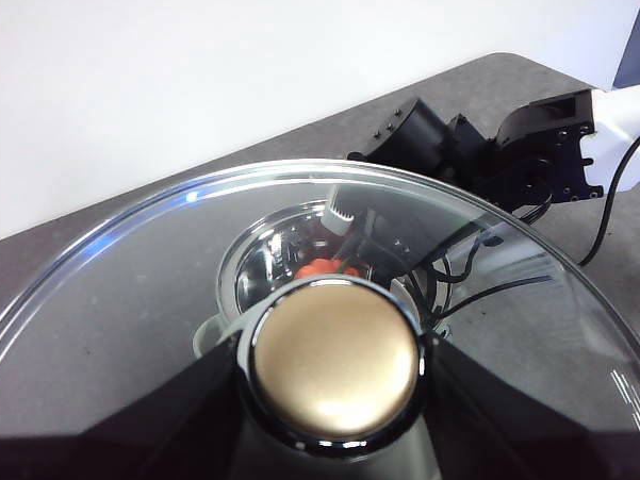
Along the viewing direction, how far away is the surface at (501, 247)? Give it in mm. 209 millimeters.
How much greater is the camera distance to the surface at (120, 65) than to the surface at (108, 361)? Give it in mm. 558 millimeters.
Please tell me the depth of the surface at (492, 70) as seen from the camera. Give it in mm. 1108 millimeters.
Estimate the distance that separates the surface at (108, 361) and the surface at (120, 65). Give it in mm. 675 millimeters.
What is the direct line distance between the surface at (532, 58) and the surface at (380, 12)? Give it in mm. 571 millimeters.
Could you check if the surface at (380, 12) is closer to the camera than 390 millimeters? No.
